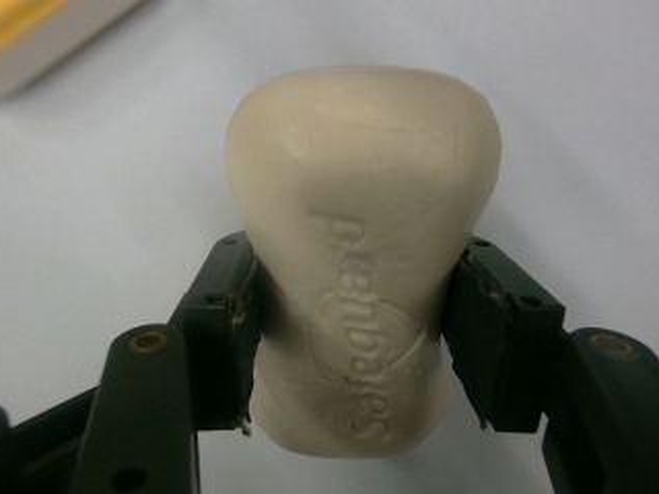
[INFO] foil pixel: not visible
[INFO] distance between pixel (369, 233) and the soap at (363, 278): 0.009 m
